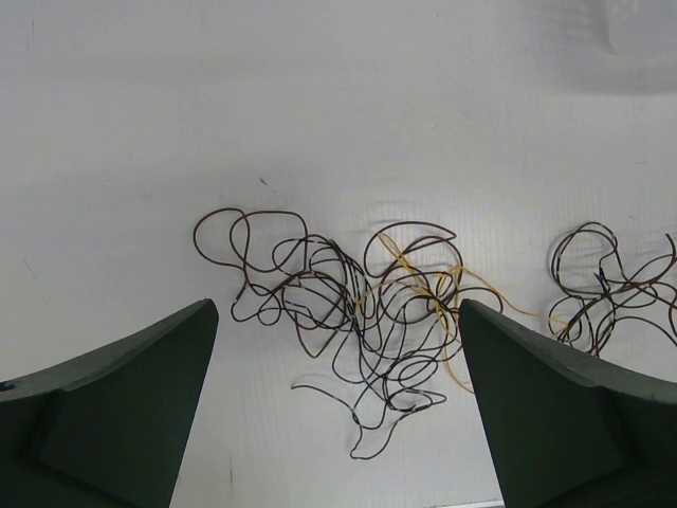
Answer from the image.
**Question:** how far away is point x=157, y=361 from the camera in this shot
Report lengths in m. Just the number.
**Answer:** 0.102

**Question:** How long would a straight line from point x=157, y=361 to point x=365, y=329 be? Report lengths in m. Just the number.
**Answer:** 0.229

**Question:** Between point x=141, y=224 and point x=226, y=297, what's the distance? Report lengths in m. Just the number.
**Answer:** 0.083

**Question:** How long would a straight line from point x=285, y=389 to point x=455, y=56 be? Report lengths in m. Just the number.
**Answer:** 0.287

**Question:** Quick one: depth of point x=365, y=329? Report lengths in m. Just the number.
**Answer:** 0.320

